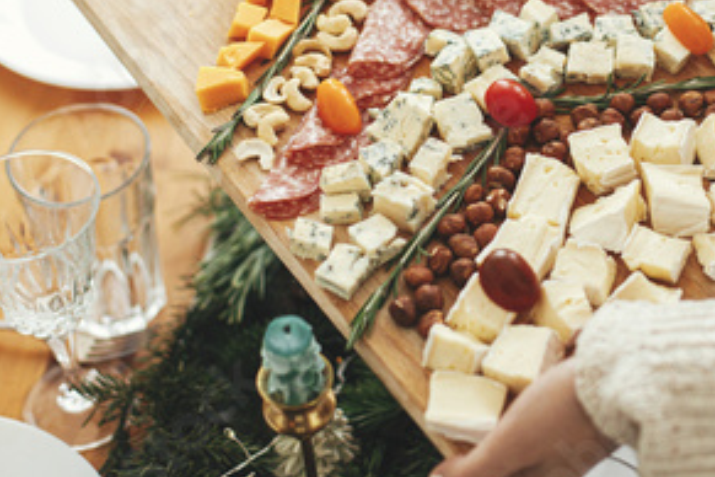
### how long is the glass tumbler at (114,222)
5.3 in

